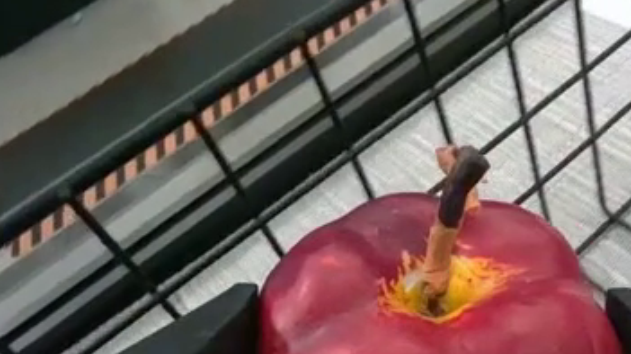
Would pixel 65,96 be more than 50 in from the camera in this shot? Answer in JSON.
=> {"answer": true}
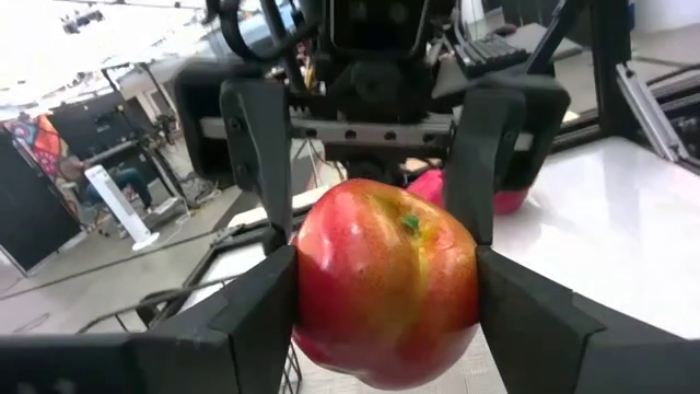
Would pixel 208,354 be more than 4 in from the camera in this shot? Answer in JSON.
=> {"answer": false}
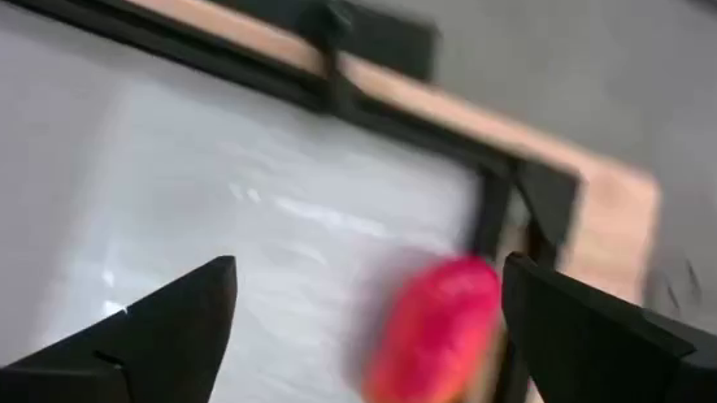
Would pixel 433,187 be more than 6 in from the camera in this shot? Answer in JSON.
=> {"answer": true}
